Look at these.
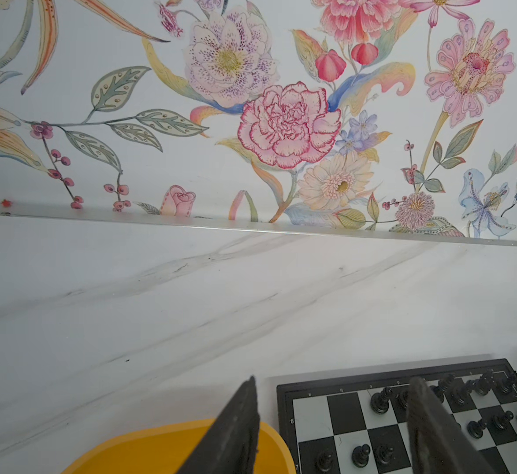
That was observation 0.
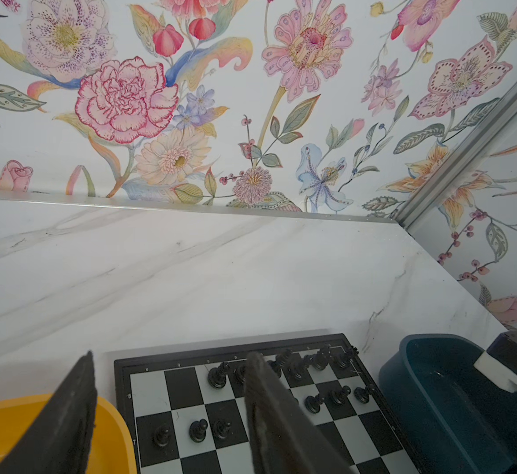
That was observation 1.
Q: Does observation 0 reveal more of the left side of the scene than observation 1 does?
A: Yes
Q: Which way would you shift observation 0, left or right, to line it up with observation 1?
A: Left
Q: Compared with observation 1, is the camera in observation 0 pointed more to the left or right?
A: Left
